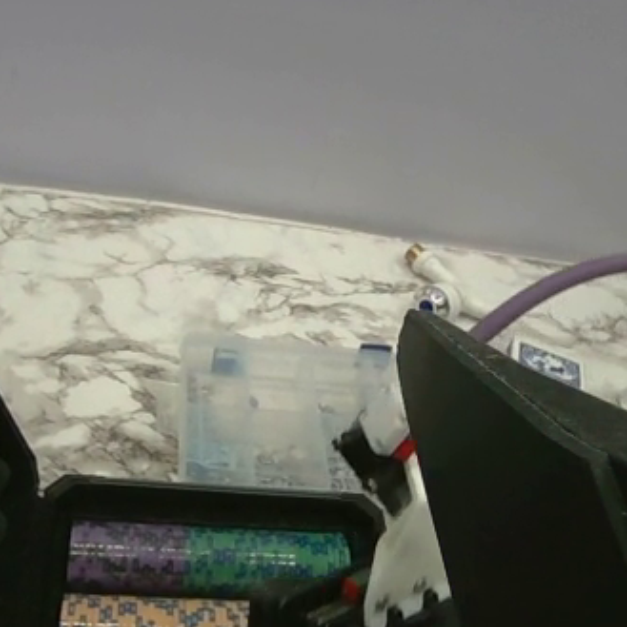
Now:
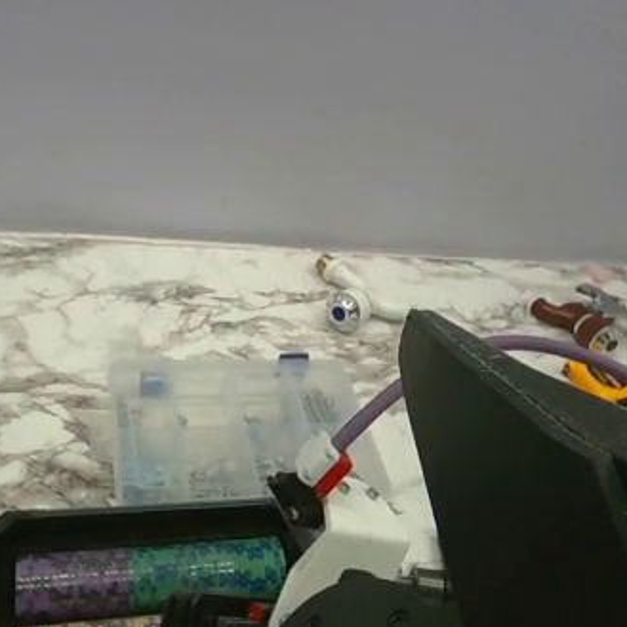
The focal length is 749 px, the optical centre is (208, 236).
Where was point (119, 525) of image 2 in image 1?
[179, 501]
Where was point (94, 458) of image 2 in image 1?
[159, 430]
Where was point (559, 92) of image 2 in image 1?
out of view
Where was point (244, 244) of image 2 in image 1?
[331, 227]
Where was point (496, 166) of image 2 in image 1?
[613, 166]
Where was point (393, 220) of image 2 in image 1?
[492, 215]
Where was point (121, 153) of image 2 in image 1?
[212, 121]
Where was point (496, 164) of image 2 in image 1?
[613, 164]
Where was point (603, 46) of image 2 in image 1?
out of view
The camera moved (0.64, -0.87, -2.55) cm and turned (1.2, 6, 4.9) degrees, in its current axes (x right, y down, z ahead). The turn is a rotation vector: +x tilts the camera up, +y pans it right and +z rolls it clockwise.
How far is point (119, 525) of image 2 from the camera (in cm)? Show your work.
Match in image 1: (179, 501)
Lens distortion: small
Corrected for the turn = (179, 501) rotated by (-1.2, -6, -4.9) degrees = (123, 526)
Parallax in x = 123 - 119 = 4 px, too small to triangulate
Depth ≈ 48.5 cm
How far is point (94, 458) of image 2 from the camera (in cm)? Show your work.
Match in image 1: (159, 430)
Lens distortion: small
Corrected for the turn = (159, 430) rotated by (-1.2, -6, -4.9) degrees = (97, 456)
Parallax in x = 97 - 94 = 3 px, too small to triangulate
Depth ≈ 57.4 cm
